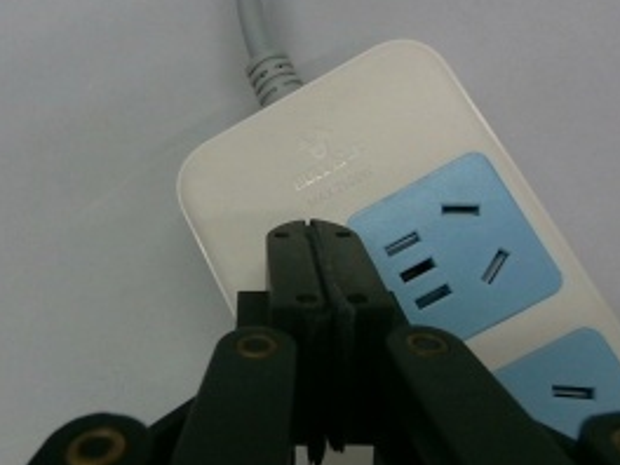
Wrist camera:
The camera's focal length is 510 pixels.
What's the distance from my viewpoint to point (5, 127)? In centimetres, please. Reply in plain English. The camera is separated from point (5, 127) by 15.9 centimetres.
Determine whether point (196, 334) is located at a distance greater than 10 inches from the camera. No
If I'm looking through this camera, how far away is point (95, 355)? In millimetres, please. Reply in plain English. The camera sees point (95, 355) at a depth of 146 millimetres.
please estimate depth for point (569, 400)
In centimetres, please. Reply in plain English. The depth of point (569, 400) is 10.5 centimetres.
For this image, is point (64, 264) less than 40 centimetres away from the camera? Yes
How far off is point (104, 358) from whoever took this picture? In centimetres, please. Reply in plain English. Point (104, 358) lies at roughly 14.5 centimetres from the camera.
